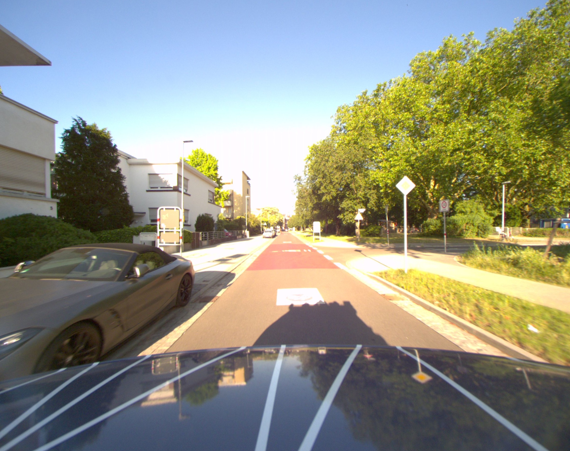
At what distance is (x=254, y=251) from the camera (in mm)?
16292

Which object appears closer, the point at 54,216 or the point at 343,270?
the point at 343,270

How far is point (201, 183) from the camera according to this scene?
26.1 meters

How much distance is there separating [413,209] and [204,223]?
43.9 m

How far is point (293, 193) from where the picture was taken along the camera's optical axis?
28296 mm

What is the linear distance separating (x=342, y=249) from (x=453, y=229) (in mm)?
16225

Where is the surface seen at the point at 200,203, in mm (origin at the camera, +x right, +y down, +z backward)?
(-9632, -2495, -25762)

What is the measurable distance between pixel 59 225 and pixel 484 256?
16.0m

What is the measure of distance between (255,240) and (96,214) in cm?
1797

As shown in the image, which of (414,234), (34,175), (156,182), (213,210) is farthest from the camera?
(213,210)

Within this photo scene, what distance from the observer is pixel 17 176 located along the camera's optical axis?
8.20 m

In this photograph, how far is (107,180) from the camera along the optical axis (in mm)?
14093

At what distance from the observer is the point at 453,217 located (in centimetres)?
2372

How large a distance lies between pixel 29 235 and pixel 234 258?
25.6ft

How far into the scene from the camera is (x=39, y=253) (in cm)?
670

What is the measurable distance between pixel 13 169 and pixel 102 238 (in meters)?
5.88

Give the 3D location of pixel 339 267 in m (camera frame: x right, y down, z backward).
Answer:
(2.15, 1.64, -8.72)

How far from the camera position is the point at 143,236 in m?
12.1

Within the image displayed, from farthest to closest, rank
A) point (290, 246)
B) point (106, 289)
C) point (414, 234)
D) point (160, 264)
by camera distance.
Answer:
point (414, 234)
point (290, 246)
point (160, 264)
point (106, 289)

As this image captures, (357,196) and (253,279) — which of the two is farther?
(357,196)

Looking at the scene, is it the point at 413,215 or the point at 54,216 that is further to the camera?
the point at 413,215

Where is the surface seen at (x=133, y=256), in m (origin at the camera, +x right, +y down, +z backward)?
(-2.51, 0.52, -3.69)

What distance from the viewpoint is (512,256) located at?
7.18 metres
